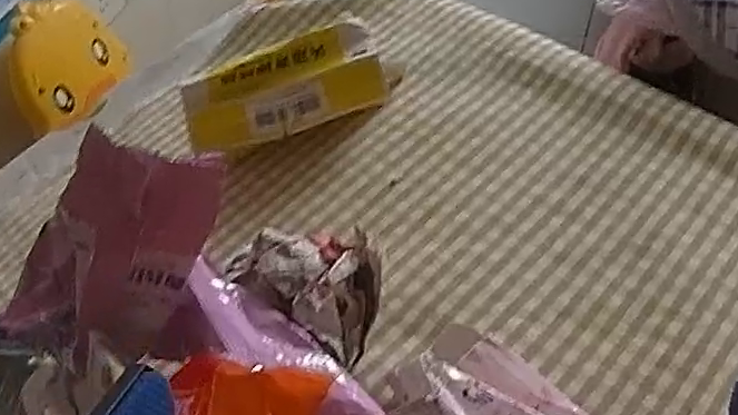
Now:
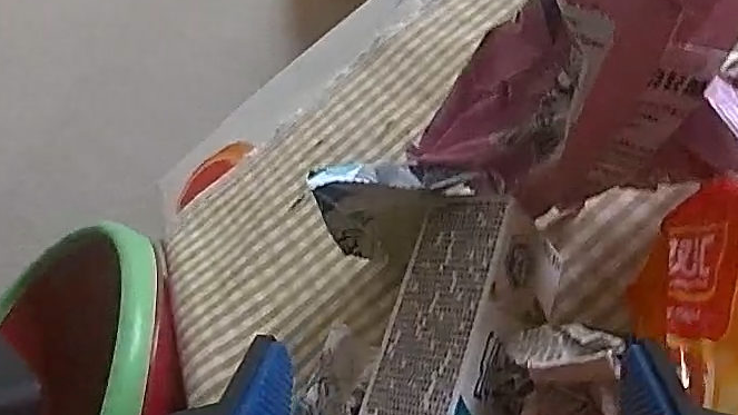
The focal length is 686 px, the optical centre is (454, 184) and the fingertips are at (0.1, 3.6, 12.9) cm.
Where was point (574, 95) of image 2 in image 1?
[78, 286]
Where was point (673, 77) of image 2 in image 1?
[152, 274]
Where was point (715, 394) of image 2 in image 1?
out of view
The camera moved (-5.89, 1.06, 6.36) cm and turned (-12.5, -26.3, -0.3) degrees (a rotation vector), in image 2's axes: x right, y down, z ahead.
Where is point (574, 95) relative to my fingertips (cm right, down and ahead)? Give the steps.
Same point in image 1: (78, 286)
Lens distortion: too large to triangulate
Estimated depth ≈ 21.4 cm
Right of the camera = (x − centre x) × depth ÷ focal length = (574 − 454) × 21.4 ÷ 686 = 3.7 cm
Down from the camera = (y − centre y) × depth ÷ focal length = (95 − 184) × 21.4 ÷ 686 = -2.8 cm
From the fingertips = (right, down, depth) − fingertips = (3.7, -2.8, 21.4) − (0.1, 3.6, 12.9) = (3.6, -6.4, 8.5) cm
Is that point where the fingertips would close? no
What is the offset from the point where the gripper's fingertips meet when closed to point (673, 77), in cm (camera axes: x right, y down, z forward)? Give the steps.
Same point in image 1: (152, 274)
Lens distortion: too large to triangulate
Estimated depth ≈ 20.0 cm
Right of the camera ≈ 6.7 cm
Down from the camera ≈ -3.3 cm
From the fingertips = (right, down, depth) − fingertips = (6.7, -3.3, 20.0) − (0.1, 3.6, 12.9) = (6.6, -6.9, 7.1) cm
Is that point where the fingertips would close? no
